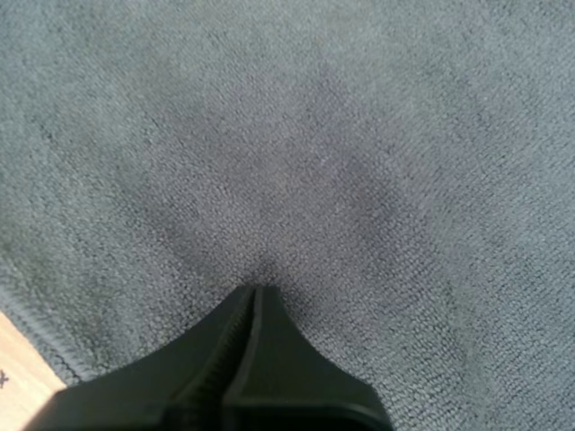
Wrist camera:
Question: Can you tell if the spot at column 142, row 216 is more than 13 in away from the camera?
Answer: no

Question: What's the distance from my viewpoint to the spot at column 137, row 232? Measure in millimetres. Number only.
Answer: 161

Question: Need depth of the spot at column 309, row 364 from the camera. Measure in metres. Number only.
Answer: 0.090

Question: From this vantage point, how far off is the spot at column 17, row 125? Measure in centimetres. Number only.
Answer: 16.2

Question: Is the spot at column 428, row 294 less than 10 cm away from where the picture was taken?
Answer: no

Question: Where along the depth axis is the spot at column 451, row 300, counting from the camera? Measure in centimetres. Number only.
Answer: 16.6

